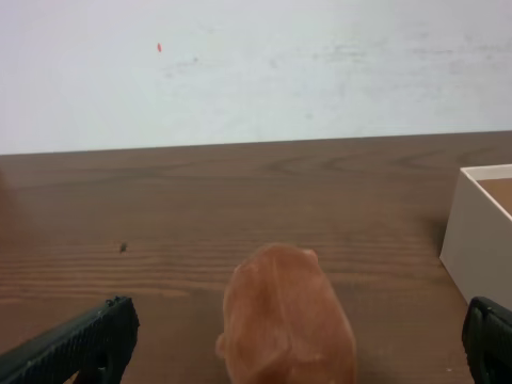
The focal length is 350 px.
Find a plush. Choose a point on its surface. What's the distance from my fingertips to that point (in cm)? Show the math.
Where the fingertips would meet: at (291, 315), depth: about 9.5 cm
Plush: at (286, 345), depth: about 20.1 cm
Forward = object depth - fingertip depth = 20.1 - 9.5 = 10.6 cm
Right of the fingertips: about -0.4 cm
Down from the fingertips: about 5.5 cm
Straight-line distance = sqrt(forward^2 + right^2 + down^2) = sqrt(10.6^2 + (-0.4)^2 + 5.5^2) = 11.9 cm
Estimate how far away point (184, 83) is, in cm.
56.5
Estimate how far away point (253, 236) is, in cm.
39.0
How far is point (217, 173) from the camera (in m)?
0.524
